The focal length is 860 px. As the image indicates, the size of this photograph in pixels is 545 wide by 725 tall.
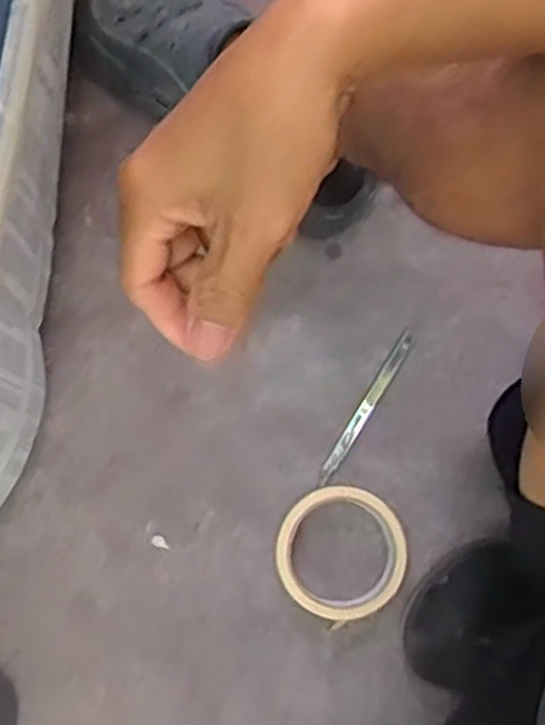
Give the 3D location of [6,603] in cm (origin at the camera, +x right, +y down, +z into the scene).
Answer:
(-20.2, 18.3, 65.1)

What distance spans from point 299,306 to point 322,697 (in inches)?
11.76

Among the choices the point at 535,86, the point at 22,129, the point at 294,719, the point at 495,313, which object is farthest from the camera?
the point at 495,313

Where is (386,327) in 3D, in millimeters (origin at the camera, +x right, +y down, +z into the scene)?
(93, -29, 709)

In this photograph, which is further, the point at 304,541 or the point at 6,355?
the point at 304,541

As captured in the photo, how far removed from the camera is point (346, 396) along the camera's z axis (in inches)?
27.28

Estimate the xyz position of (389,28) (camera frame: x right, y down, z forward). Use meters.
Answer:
(0.042, -0.121, 0.310)

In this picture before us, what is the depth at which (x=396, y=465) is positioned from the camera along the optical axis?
27.09 inches

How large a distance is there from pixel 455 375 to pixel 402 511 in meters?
0.117

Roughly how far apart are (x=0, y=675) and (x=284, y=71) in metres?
0.512

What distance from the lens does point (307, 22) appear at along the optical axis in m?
0.298

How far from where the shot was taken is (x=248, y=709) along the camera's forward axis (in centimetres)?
64.7

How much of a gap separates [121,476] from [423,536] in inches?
9.47

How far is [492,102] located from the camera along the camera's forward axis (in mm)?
409

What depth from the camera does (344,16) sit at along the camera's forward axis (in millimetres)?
298

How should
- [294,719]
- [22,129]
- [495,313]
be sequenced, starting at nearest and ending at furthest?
[22,129]
[294,719]
[495,313]

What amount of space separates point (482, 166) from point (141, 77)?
332 mm

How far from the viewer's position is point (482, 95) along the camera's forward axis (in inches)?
16.24

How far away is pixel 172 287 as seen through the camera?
362 mm

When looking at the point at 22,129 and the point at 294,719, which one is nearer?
the point at 22,129

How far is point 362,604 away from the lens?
655 mm

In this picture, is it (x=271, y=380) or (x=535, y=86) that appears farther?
(x=271, y=380)

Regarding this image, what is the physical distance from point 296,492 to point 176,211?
0.380m
